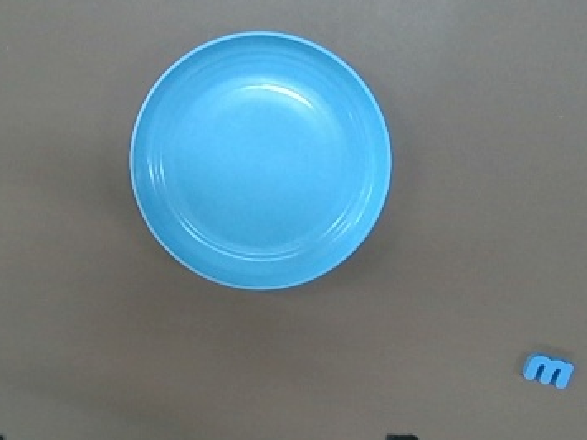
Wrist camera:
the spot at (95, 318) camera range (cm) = 53.5
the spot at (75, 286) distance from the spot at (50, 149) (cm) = 11.7
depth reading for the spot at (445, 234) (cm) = 52.8
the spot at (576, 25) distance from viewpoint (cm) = 49.2
